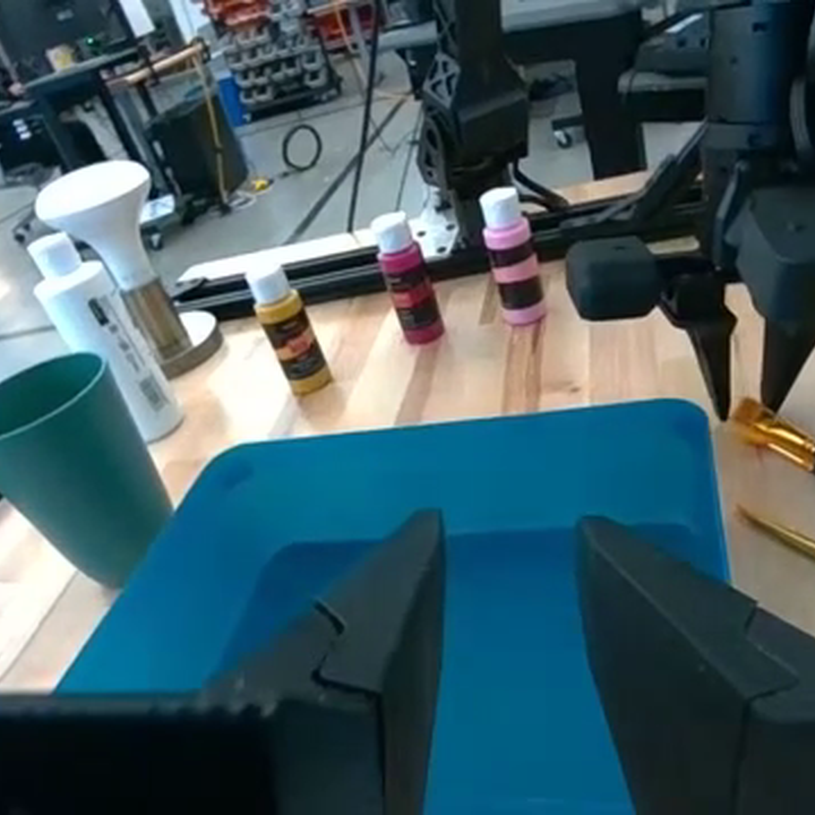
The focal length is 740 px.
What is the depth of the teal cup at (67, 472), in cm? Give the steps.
Actual size ≈ 7.3 cm
Opposite edges: (25, 515), (127, 413)
Size in the image = √((127 - 25)² + (515 - 413)²) = 144 px
Depth = focal length · actual size / size in the image = 740 · 7.3 / 144 = 37.5 cm
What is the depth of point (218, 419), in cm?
56.8
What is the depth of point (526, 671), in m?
0.312
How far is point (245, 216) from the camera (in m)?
4.057
